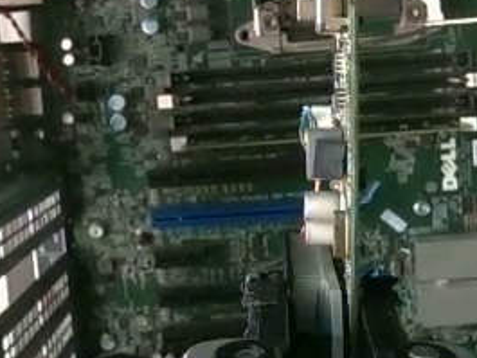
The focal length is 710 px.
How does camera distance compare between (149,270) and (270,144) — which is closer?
(270,144)

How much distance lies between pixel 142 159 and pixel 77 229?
0.050m

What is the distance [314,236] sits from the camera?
15.8 centimetres

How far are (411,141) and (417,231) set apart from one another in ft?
0.151

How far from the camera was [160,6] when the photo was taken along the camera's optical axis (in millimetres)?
345

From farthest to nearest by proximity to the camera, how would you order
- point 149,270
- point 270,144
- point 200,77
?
point 149,270 > point 200,77 > point 270,144

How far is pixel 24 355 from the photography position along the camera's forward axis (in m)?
0.302

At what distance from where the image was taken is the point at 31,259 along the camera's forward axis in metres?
0.320

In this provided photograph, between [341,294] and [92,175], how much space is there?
24.2 centimetres

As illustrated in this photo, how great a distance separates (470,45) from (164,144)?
16.0 centimetres

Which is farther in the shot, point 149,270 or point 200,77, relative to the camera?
point 149,270

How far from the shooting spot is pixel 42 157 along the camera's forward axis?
35.7 cm

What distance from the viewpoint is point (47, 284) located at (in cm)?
33.3

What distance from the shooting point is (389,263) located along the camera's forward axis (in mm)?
363

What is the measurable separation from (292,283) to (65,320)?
23.4 centimetres

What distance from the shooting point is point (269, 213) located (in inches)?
14.01

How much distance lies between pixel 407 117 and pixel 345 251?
207 mm

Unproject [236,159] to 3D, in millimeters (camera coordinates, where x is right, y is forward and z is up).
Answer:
(-1, 357, 10)

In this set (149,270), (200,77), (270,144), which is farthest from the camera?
(149,270)

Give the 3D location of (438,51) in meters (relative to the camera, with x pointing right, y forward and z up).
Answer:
(0.099, 0.340, 0.063)

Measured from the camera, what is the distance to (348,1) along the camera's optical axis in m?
0.139

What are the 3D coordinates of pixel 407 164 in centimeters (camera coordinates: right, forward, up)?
(8.5, 35.3, 0.7)
